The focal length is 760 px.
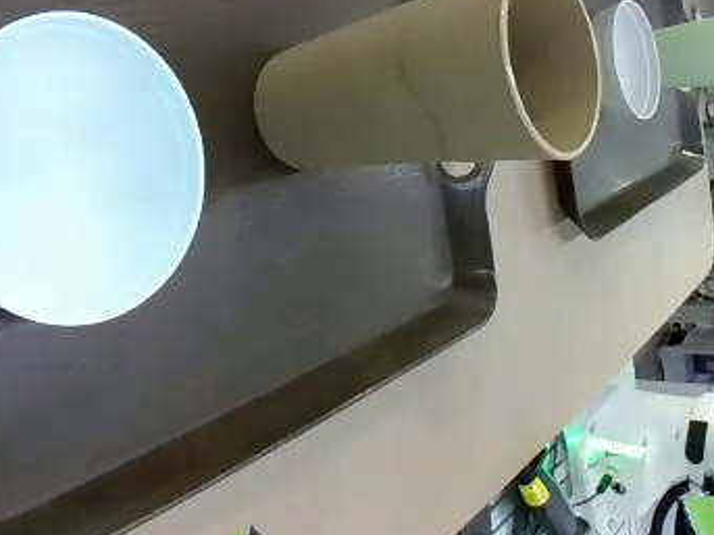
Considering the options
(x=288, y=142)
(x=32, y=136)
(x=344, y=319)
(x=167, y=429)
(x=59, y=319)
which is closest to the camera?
(x=59, y=319)

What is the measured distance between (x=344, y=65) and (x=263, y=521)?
0.243 m

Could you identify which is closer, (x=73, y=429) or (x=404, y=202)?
(x=73, y=429)

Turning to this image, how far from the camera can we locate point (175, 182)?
0.302 metres

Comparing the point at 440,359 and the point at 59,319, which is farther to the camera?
the point at 440,359

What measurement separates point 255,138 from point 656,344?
3.206 meters

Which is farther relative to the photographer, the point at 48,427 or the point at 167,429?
the point at 167,429

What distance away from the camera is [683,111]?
2.891 feet

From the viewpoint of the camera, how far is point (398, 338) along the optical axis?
47.1cm

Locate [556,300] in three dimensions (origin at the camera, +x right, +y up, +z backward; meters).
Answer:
(0.173, -0.029, -0.642)

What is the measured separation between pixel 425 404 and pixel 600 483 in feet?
1.800

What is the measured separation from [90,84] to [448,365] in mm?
327

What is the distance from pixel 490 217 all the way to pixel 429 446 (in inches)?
7.01

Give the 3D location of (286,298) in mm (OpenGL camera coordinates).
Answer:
(-39, -17, -410)

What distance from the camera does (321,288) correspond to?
1.406ft

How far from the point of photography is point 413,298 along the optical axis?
1.608ft

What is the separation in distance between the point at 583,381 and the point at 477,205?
0.857ft

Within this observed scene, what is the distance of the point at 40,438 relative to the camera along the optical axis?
30.3 cm

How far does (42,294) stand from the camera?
0.259m

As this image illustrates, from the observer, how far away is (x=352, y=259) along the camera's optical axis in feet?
1.468

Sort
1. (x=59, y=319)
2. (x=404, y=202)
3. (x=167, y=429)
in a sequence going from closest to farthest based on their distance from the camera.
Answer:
1. (x=59, y=319)
2. (x=167, y=429)
3. (x=404, y=202)

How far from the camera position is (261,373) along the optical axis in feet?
1.298

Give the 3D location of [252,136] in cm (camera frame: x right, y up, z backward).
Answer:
(-5.5, 6.8, -39.2)
